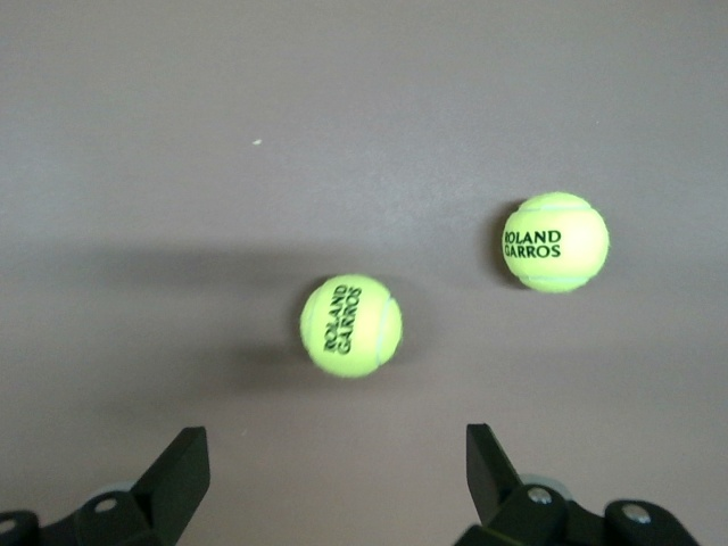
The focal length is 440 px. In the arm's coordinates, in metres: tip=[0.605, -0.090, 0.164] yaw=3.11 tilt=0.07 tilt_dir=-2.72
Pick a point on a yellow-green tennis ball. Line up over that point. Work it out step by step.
Yellow-green tennis ball: at (554, 236)
Going straight down, the gripper lands at: (336, 355)
Offset right in the picture ~ 0.138 m
Offset up in the picture ~ 0.073 m
Picture right, in the arm's axes = (cos(yaw), sin(yaw)) = (cos(3.11), sin(3.11)) = (-1.000, 0.032)
Picture up, in the arm's axes = (-sin(yaw), cos(yaw)) = (-0.032, -1.000)
Move = offset right * picture right + offset up * picture up = 0.138 * (-1.000, 0.032) + 0.073 * (-0.032, -1.000) = (-0.140, -0.069) m
Target = tip + move = (0.605, -0.090) + (-0.140, -0.069) = (0.465, -0.159) m
Length of the move = sqrt((-0.140)**2 + (-0.069)**2) = 0.156 m
Lined up to begin with (within 0.02 m)? 0.156 >= 0.02, so no
